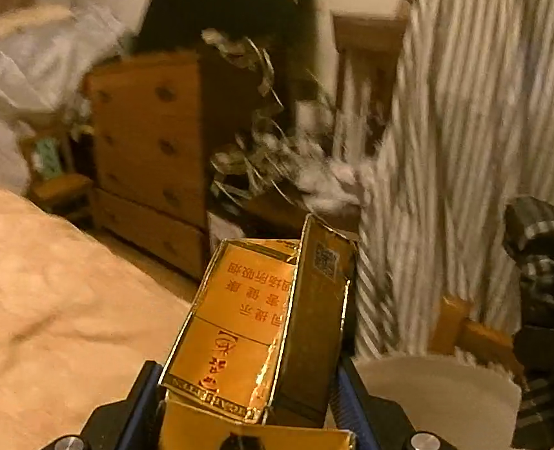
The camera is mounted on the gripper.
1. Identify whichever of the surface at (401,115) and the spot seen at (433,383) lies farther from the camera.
The surface at (401,115)
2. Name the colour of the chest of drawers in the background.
The chest of drawers is brown.
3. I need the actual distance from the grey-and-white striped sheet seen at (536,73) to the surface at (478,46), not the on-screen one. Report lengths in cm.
11.7 centimetres
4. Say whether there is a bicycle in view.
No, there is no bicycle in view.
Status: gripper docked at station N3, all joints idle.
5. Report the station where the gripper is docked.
The gripper is docked at station N3.
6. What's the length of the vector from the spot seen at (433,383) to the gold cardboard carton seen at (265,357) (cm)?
28.1 centimetres
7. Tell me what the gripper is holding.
The gripper is holding a shiny gold cardboard box with its lid flipped open.
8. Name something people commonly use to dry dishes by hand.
People commonly use a tea towel to dry dishes by hand.
